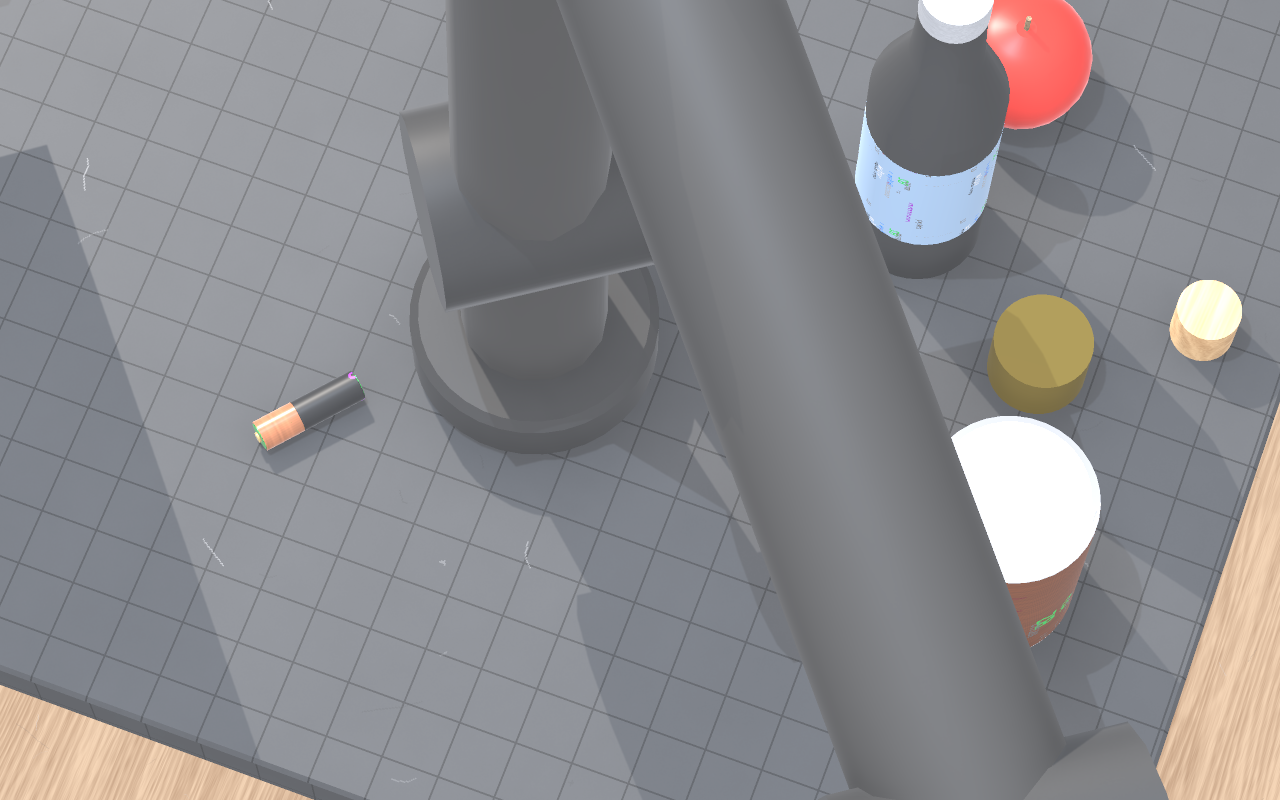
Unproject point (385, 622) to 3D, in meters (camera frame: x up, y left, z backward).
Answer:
(-0.098, 0.112, -1.820)

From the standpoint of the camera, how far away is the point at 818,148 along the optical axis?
47.41 inches

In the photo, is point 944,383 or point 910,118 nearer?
point 910,118

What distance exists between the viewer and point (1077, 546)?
1.722 meters

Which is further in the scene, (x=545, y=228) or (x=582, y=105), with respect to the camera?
(x=545, y=228)

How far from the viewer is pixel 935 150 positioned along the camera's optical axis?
1751 mm

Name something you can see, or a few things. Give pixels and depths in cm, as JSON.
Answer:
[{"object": "bottle", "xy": [932, 138], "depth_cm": 174.6}, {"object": "cylinder", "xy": [1040, 354], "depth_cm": 183.4}]

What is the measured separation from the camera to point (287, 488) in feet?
6.043

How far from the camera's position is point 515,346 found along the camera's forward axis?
1.788 m

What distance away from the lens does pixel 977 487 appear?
1.729m

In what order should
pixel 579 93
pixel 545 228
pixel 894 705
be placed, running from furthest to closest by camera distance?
pixel 545 228 → pixel 579 93 → pixel 894 705

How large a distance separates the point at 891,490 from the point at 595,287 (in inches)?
23.15

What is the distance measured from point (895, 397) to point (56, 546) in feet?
2.363

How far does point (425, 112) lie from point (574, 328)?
0.141 meters

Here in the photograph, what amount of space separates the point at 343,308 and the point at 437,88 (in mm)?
117

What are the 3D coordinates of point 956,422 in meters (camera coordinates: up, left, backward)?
(-0.010, -0.142, -1.857)

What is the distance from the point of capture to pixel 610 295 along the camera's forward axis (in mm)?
1839

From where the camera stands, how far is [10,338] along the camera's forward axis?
6.121 feet
